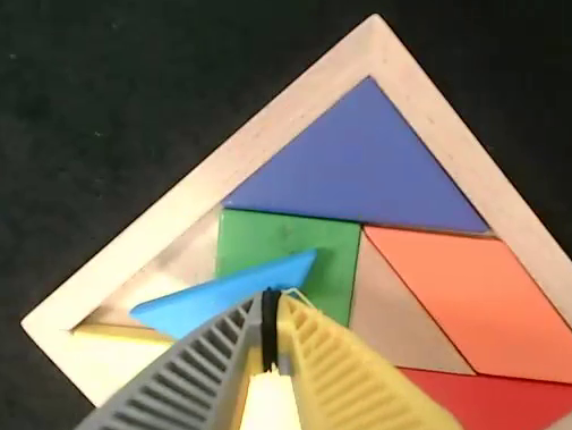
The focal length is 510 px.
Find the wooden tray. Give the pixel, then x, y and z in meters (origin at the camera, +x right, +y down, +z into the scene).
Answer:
[444, 135], at (0.036, -0.018, 0.117)

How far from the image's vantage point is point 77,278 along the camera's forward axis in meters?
0.126

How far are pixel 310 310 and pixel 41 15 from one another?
8.8 centimetres

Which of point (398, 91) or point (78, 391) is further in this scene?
point (78, 391)

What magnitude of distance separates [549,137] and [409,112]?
0.107 feet

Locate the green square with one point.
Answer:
[287, 249]

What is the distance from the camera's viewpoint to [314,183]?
0.398 ft

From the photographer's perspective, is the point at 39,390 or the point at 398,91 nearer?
the point at 398,91

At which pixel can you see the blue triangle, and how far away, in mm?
(359, 163), 120 mm

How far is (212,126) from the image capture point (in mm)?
120

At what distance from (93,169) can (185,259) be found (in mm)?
30

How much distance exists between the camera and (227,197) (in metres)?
0.123

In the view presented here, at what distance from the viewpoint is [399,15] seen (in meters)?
0.114

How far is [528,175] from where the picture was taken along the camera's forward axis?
120 mm

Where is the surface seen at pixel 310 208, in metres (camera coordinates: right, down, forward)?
(0.006, -0.002, 0.122)

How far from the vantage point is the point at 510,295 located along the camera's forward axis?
12.3 centimetres

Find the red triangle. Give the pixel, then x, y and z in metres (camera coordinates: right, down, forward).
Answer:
(489, 410), at (0.052, 0.049, 0.129)

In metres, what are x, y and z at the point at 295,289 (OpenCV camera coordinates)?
(0.002, 0.018, 0.122)

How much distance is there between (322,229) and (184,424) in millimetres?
57

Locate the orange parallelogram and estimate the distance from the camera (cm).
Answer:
(478, 298), 12.4 cm

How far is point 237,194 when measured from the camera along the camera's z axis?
0.403 ft
